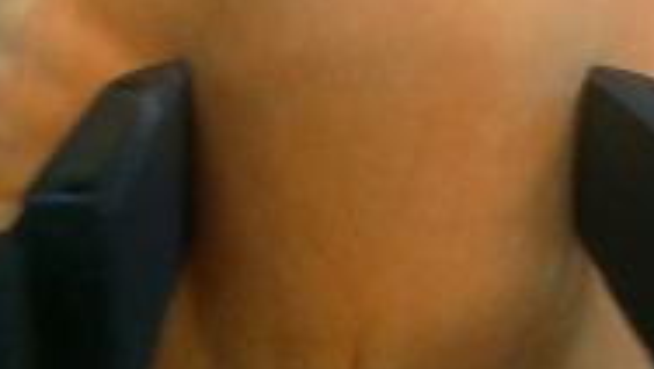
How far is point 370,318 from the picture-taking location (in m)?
0.098

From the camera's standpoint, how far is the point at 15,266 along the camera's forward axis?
0.066 m

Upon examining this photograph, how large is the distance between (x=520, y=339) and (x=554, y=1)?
4.5cm

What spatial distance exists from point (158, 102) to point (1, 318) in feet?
0.113

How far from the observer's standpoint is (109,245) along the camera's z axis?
0.226ft

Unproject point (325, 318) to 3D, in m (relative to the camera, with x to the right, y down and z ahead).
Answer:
(0.000, 0.017, 0.099)

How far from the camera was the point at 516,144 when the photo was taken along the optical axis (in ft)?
0.322

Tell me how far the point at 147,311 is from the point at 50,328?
0.012 m

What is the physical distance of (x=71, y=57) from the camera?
0.341ft

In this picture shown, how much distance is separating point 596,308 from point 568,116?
0.028 metres

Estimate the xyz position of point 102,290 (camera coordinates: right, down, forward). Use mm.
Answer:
(-20, 9, 70)

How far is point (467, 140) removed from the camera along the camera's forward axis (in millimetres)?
96

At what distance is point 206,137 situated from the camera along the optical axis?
0.100 metres

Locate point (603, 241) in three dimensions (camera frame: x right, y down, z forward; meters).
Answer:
(0.034, 0.007, 0.095)

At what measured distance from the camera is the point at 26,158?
10.8cm

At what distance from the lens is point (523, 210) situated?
100 millimetres

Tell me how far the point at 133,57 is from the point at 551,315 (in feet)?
0.218

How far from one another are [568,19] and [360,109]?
0.031 meters
